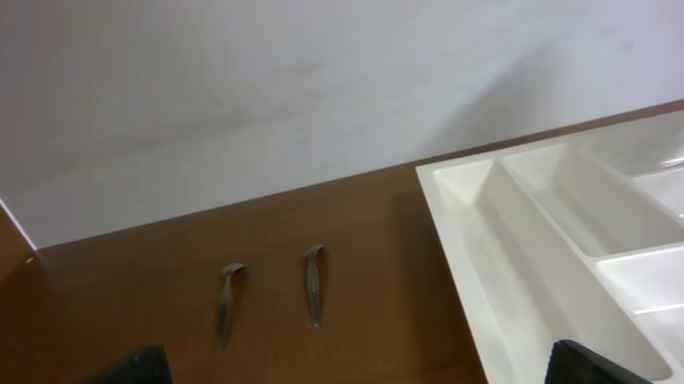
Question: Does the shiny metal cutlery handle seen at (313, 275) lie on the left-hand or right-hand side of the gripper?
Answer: left

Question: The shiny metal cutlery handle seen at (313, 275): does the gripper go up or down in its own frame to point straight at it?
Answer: down

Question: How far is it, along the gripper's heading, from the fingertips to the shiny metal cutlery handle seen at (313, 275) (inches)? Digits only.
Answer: 11.2

